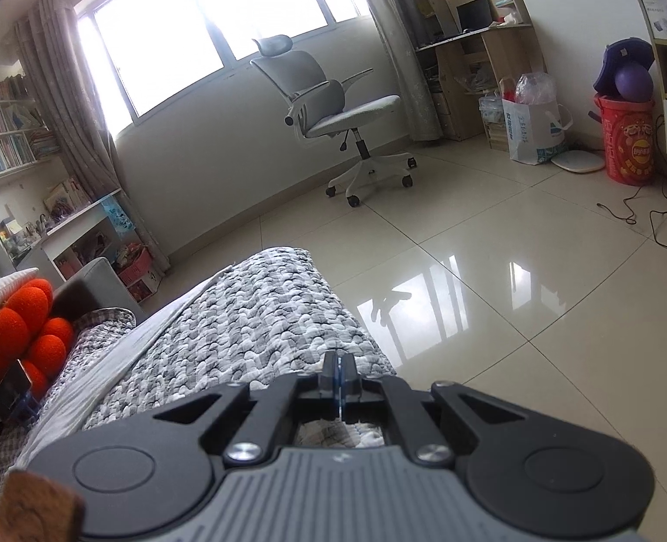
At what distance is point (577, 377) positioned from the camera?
48.7 cm

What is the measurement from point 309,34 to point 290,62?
44.6cm

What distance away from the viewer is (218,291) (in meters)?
0.486

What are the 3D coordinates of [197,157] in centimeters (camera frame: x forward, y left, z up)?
(199.9, 94.0, 79.0)

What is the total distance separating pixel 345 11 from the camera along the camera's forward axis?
1806 mm

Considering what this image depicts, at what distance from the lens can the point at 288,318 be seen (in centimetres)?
35.9

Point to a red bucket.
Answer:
(628, 141)

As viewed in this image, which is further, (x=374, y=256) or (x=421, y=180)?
(x=421, y=180)

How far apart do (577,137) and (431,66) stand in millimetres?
1108

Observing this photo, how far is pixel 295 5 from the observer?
5.657ft

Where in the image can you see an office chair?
(333,110)

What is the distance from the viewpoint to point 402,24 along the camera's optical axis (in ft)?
5.419

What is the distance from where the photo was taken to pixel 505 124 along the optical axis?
142.3 centimetres

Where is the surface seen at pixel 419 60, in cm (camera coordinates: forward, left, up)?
(181.9, -58.2, 144.7)

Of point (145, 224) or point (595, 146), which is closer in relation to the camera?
point (595, 146)

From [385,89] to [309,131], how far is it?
865mm

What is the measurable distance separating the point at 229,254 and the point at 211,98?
3.595 feet

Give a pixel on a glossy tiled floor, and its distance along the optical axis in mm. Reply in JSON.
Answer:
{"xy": [511, 262], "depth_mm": 846}

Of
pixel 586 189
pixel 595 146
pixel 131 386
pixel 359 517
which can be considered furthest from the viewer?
pixel 595 146

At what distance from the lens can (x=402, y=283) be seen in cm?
98.9
